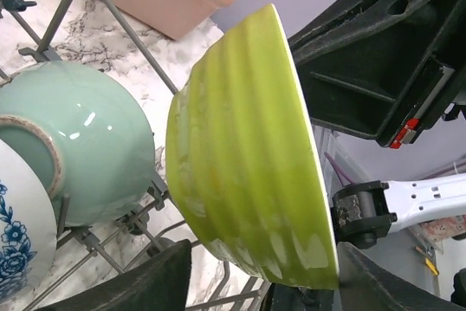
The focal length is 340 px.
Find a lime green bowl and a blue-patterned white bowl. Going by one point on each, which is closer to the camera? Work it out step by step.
Lime green bowl: at (245, 184), depth ≈ 9.6 cm
Blue-patterned white bowl: at (26, 214), depth ≈ 17.5 cm
Comparison: 9.6 < 17.5
Answer: lime green bowl
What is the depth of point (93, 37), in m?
0.393
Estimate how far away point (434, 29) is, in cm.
15.4
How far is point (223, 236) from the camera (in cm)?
11.5
